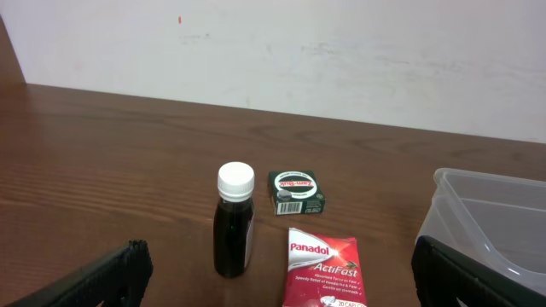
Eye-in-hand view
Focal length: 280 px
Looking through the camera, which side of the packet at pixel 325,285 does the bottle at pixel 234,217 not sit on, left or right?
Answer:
right
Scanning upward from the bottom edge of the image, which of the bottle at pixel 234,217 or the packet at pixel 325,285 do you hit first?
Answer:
the packet
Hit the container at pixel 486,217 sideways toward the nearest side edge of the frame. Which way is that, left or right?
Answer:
right
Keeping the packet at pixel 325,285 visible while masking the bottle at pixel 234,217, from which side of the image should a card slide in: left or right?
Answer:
left
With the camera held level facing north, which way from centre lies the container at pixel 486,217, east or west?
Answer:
east
